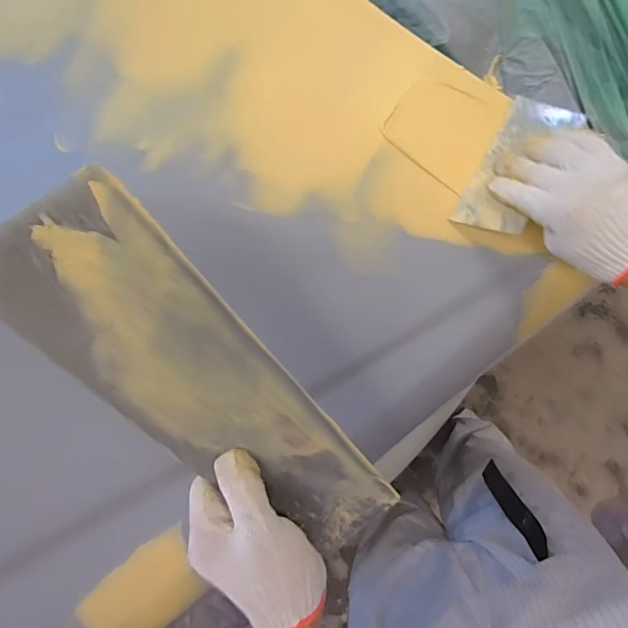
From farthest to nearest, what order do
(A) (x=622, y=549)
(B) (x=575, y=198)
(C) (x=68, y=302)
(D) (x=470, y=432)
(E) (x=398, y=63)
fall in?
1. (A) (x=622, y=549)
2. (D) (x=470, y=432)
3. (E) (x=398, y=63)
4. (B) (x=575, y=198)
5. (C) (x=68, y=302)

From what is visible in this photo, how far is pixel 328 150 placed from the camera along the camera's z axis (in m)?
0.448

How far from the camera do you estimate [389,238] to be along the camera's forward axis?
0.455 metres

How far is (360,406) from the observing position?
0.472 metres

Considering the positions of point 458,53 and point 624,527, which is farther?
point 624,527

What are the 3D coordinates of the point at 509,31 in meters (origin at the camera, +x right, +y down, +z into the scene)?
(0.206, -0.297, 0.441)

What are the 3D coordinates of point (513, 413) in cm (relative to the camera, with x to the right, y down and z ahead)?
(61.8, 30.8, 131.6)

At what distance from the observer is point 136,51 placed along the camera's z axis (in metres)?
0.464

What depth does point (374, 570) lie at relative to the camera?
64.9 centimetres

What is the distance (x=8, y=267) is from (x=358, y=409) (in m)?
0.317

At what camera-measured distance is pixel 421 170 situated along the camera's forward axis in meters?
0.441

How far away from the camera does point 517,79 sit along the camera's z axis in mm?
450

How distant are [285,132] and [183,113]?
0.331ft

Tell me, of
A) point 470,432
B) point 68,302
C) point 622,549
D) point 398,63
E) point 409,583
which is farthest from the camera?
point 622,549

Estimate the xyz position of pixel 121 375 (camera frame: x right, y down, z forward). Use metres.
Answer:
(-0.117, 0.038, 0.308)

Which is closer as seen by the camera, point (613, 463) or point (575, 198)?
point (575, 198)

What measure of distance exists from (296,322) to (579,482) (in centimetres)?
130.2

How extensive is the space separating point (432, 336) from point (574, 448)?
3.796ft

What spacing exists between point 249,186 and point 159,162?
85 millimetres

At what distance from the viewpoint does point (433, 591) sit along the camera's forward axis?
0.547m

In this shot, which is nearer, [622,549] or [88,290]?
[88,290]

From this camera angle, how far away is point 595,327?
1270 millimetres

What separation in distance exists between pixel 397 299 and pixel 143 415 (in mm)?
257
